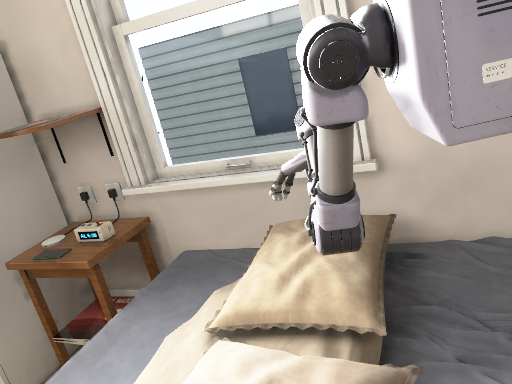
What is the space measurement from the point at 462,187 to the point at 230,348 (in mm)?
964

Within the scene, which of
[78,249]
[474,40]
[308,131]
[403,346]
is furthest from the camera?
[78,249]

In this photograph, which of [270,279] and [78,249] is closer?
[270,279]

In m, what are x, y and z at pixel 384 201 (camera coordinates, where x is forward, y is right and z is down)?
(1.599, 0.454, 0.034)

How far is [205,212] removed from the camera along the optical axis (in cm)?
191.3

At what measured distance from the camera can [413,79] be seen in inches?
23.25

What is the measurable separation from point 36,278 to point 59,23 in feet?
3.64

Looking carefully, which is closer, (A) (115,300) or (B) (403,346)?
(B) (403,346)

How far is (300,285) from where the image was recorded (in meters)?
1.12

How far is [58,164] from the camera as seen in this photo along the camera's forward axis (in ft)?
6.99

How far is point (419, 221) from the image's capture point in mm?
1579

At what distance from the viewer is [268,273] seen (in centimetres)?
120.5

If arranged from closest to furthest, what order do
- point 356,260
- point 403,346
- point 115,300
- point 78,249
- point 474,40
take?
point 474,40 < point 403,346 < point 356,260 < point 78,249 < point 115,300

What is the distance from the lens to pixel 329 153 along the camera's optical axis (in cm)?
74.7

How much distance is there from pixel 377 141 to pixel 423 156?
0.16m

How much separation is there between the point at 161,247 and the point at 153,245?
43 mm

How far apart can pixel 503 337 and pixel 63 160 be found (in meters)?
1.87

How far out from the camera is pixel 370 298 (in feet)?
3.49

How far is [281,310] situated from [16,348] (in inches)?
55.78

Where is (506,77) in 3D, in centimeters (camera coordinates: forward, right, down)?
(57.4, 31.7, -14.5)

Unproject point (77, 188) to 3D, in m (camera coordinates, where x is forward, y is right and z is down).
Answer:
(2.130, -0.840, -0.016)

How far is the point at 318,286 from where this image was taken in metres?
1.11

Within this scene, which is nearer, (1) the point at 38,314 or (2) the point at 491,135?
(2) the point at 491,135
